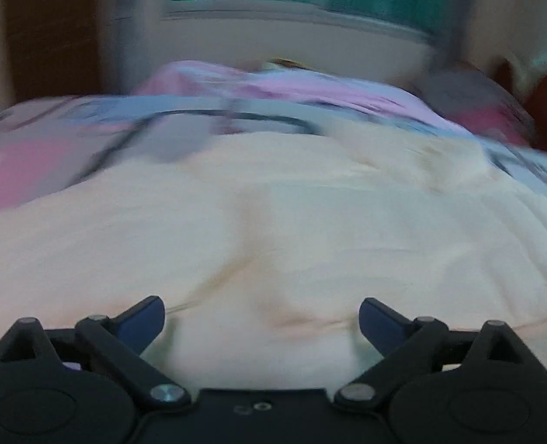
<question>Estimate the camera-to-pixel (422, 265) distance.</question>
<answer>Around 21.7 cm</answer>
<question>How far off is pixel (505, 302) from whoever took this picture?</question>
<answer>Around 19.2 cm</answer>
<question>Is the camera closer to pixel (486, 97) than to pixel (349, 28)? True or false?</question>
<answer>True</answer>
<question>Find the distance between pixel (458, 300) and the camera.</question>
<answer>Around 19.2 cm</answer>
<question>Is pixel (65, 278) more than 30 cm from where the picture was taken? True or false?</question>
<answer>False</answer>
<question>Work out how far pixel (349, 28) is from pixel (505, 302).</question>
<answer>Around 170.7 cm</answer>
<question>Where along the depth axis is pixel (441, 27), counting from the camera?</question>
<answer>Around 139.8 cm</answer>
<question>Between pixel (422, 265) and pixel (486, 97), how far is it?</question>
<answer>Around 141.1 cm</answer>
